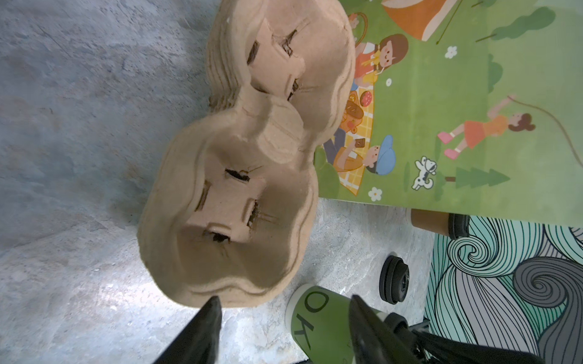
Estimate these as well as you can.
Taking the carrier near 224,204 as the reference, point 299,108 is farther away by 1.1 inches.
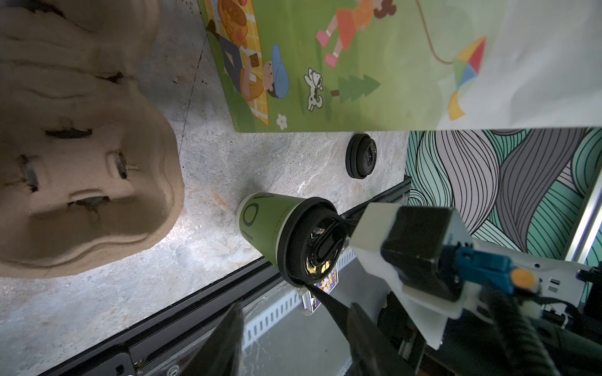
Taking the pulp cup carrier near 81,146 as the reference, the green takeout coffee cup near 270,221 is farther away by 2.7 inches.
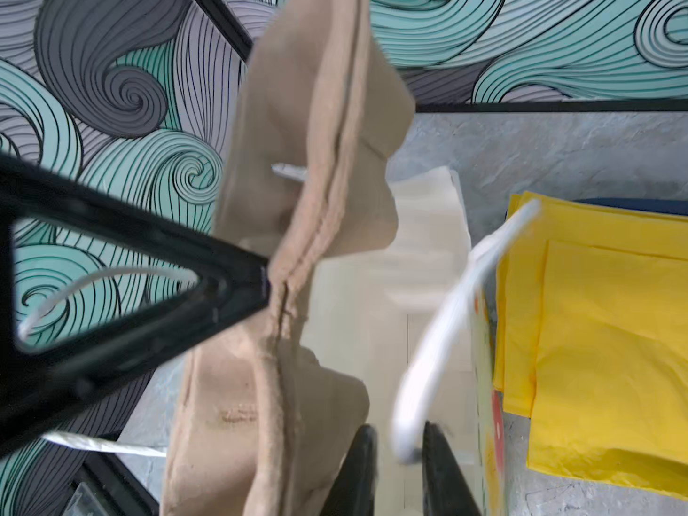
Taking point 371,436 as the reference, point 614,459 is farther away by 5.1 inches.
